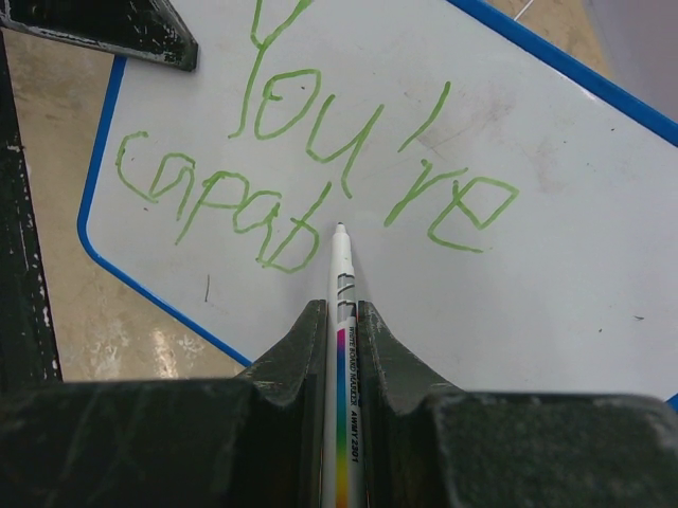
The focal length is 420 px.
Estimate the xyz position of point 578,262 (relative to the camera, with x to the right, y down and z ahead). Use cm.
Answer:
(9.5, 0.1, 17.0)

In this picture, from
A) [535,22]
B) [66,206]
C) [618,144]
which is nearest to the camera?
[618,144]

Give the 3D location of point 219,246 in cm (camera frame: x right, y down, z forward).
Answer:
(-6.5, -0.7, 21.1)

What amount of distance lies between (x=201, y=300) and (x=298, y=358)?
15.1 centimetres

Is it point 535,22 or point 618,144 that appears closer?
point 618,144

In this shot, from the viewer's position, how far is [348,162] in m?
0.179

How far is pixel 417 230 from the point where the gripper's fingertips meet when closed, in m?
0.056

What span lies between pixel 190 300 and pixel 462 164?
159mm

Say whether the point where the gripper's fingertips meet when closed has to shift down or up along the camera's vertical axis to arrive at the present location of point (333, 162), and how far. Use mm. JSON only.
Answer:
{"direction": "up", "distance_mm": 60}

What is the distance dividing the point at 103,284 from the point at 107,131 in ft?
0.762

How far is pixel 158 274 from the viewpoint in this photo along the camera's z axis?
0.749ft

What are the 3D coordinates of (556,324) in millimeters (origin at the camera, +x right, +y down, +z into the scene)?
(91, 28, 181)

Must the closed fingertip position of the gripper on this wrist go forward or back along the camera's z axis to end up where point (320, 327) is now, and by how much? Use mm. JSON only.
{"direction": "back", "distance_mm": 35}

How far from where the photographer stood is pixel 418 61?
158 millimetres

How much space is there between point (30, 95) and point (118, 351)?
0.273 m

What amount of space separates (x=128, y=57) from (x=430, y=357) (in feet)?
0.648

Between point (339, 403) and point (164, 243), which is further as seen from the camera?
point (164, 243)

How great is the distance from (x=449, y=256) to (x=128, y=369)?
334mm

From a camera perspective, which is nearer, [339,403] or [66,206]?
[339,403]

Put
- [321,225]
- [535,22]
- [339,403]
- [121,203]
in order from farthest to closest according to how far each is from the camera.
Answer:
[535,22] > [121,203] > [321,225] > [339,403]

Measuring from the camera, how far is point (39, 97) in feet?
1.358

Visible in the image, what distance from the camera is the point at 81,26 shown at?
0.580 feet

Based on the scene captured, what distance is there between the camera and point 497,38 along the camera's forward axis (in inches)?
5.89

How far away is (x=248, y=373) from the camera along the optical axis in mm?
85

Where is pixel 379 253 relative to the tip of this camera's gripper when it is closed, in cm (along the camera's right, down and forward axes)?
(1.6, -2.1, 4.1)

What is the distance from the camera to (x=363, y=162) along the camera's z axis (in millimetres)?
177

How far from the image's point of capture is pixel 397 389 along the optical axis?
0.074 meters
